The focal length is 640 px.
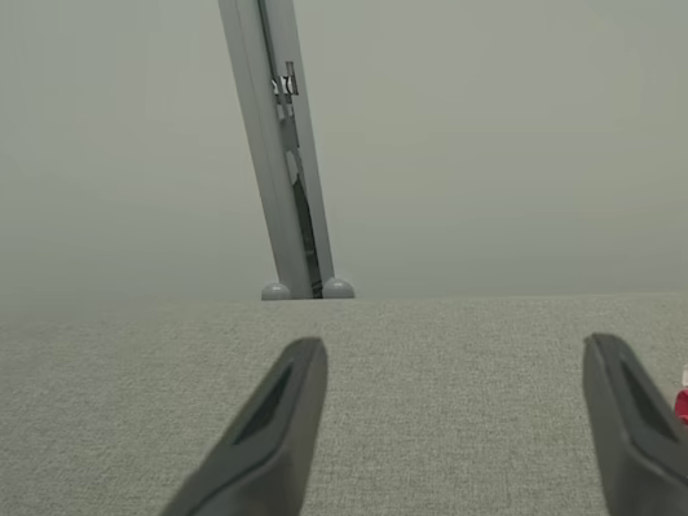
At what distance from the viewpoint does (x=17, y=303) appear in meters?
0.93

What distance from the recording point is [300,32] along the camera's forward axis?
705 mm

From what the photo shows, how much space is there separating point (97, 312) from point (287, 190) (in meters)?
0.30

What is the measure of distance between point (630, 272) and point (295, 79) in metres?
0.45

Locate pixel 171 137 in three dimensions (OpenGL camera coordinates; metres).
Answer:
(-0.194, 0.136, -0.778)

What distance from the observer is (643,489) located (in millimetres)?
74

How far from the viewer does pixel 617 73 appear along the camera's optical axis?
0.64 metres

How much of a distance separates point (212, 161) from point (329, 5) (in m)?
0.22

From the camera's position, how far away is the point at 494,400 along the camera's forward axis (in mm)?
352

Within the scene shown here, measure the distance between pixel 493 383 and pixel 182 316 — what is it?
26.2cm

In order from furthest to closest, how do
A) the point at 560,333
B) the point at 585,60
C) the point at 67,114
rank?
1. the point at 67,114
2. the point at 585,60
3. the point at 560,333

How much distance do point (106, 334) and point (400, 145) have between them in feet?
1.25

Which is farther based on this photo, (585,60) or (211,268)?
(211,268)

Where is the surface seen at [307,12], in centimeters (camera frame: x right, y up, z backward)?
(-3.7, 25.5, -69.5)

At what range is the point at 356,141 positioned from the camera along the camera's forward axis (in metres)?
0.74

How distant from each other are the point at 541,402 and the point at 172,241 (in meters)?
0.60

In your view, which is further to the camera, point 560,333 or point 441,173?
point 441,173

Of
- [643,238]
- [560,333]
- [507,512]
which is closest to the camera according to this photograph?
[507,512]

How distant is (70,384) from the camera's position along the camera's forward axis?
42.9cm

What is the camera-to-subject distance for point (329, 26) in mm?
695

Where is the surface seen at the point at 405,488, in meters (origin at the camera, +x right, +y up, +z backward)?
(0.028, -0.110, -0.299)

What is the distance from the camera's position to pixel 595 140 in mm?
672

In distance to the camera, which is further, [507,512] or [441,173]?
[441,173]
